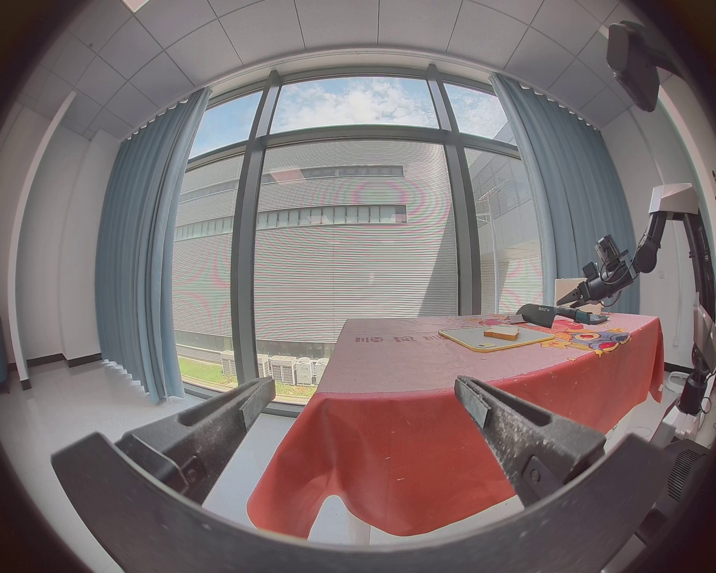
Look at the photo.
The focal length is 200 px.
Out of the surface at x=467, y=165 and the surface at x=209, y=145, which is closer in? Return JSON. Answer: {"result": "surface at x=467, y=165"}
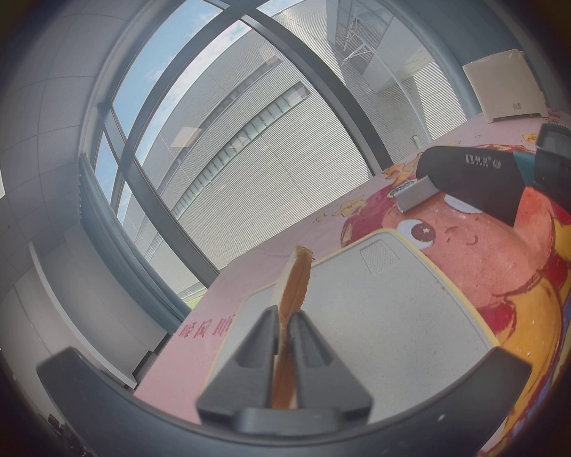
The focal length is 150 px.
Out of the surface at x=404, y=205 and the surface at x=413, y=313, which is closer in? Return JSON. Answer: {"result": "surface at x=413, y=313"}
